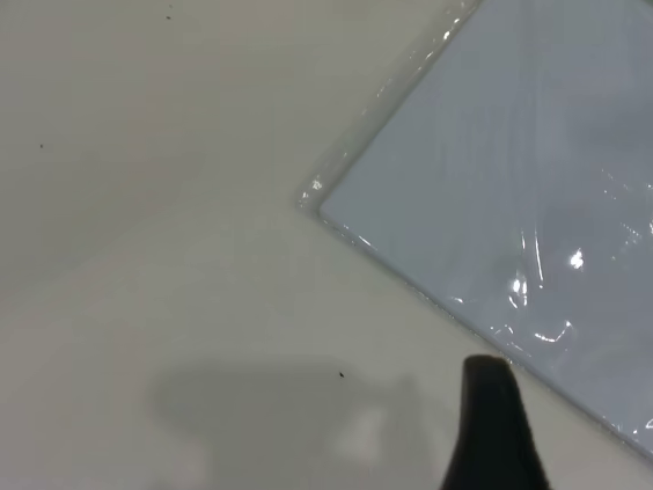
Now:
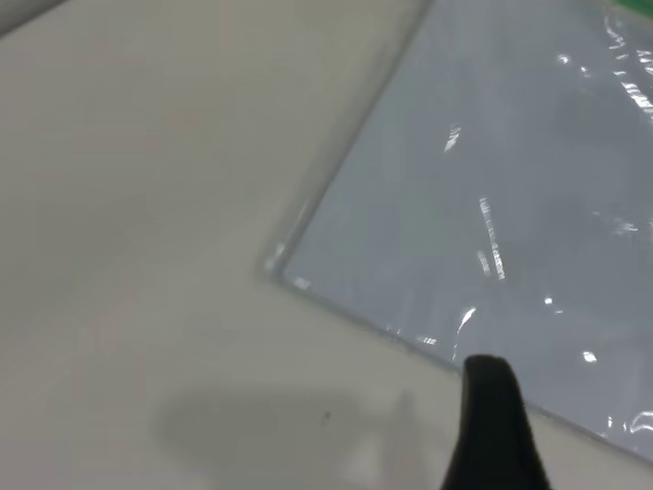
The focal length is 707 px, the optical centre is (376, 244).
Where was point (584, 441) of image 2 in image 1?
[598, 431]
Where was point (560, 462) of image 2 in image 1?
[571, 448]
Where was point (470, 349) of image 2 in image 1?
[497, 319]
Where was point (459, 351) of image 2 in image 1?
[485, 319]
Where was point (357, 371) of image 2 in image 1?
[378, 322]
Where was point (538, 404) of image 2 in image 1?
[558, 386]
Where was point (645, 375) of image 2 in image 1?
out of view
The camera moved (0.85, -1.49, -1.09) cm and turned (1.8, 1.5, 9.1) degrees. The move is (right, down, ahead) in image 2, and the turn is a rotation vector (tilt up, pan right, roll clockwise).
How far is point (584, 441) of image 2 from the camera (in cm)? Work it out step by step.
Same point in image 1: (598, 431)
Lens distortion: small
With the camera's turn undone = (598, 431) rotated by (-1.8, -1.5, -9.1) degrees = (608, 417)
Parallax in x = 608 - 584 = 24 px
Pixels from centre = 608 - 376 = 232 px
Depth = (focal length * move right - pixels from centre * move ahead) / parallax = (707 * 0.85 - 232 * (-1.09)) / 24 = (600.95 - (-252.88)) / 24 = 853.83 / 24 = 35.6 cm
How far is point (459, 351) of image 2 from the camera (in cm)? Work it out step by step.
Same point in image 1: (485, 319)
Lens distortion: small
With the camera's turn undone = (485, 319) rotated by (-1.8, -1.5, -9.1) degrees = (479, 324)
Parallax in y = 324 - 351 = -27 px
Pixels from centre = 324 - 244 = 80 px
Depth = (focal length * move down - pixels from centre * move ahead) / parallax = (707 * (-1.49) - 80 * (-1.09)) / (-27) = (-1053.43 - (-87.2)) / (-27) = -966.23 / (-27) = 35.8 cm
